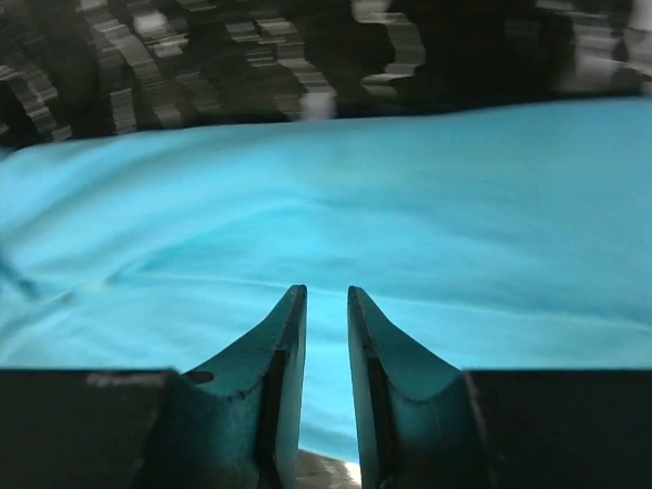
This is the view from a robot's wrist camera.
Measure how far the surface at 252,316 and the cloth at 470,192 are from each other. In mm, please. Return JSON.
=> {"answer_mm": 134}
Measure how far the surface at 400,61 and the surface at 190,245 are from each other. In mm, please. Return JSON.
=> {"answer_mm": 140}
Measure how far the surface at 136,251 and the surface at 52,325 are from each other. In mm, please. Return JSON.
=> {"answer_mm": 128}
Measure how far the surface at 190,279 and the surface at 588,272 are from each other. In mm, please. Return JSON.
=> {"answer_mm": 194}
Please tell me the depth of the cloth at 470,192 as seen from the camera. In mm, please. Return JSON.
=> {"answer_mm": 170}
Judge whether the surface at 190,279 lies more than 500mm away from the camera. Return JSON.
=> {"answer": false}
